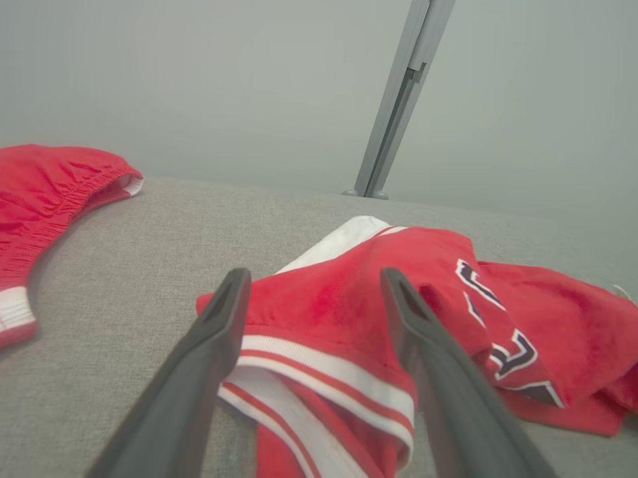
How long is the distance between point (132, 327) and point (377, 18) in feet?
1.85

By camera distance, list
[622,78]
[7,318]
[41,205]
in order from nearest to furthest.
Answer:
[7,318]
[41,205]
[622,78]

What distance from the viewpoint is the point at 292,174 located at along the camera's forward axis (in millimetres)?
660

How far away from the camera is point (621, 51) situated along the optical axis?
61.4 centimetres

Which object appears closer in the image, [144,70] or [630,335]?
[630,335]

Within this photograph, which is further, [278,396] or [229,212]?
[229,212]

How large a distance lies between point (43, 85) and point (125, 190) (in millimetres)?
366

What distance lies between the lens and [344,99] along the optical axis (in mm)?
592

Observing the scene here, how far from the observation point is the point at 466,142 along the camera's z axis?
2.248 feet

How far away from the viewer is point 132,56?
1.618 ft

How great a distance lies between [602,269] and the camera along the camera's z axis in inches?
15.07

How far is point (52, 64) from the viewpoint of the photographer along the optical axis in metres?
0.48

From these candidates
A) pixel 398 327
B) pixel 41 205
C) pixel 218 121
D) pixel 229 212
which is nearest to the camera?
pixel 398 327

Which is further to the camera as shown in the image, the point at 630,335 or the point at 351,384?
the point at 630,335

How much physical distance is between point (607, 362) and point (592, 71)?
71.7 centimetres

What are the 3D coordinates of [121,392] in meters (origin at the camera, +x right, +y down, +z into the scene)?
(-0.095, 0.074, 0.152)

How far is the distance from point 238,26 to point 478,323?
546 millimetres

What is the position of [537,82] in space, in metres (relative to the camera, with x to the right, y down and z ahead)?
(0.425, -0.305, 0.630)

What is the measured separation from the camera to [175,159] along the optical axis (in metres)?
0.60

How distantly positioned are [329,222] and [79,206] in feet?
0.68

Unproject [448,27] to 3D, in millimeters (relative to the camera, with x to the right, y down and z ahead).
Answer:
(219, -357, 554)

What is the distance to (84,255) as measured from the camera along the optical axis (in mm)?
220

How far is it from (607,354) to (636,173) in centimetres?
93.1
